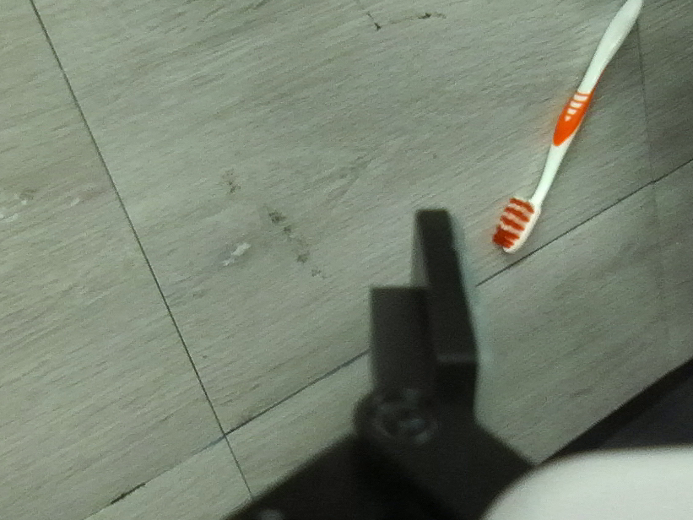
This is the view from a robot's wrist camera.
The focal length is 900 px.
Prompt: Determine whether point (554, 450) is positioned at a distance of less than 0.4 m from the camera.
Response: No

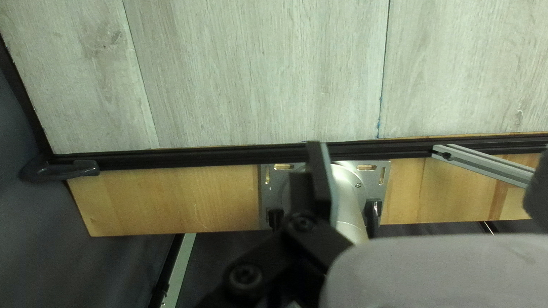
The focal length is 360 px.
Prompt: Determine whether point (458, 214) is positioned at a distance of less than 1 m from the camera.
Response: Yes

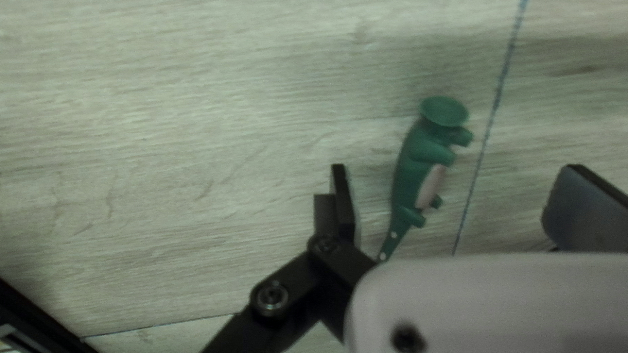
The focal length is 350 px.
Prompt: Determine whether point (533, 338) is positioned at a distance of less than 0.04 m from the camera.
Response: No

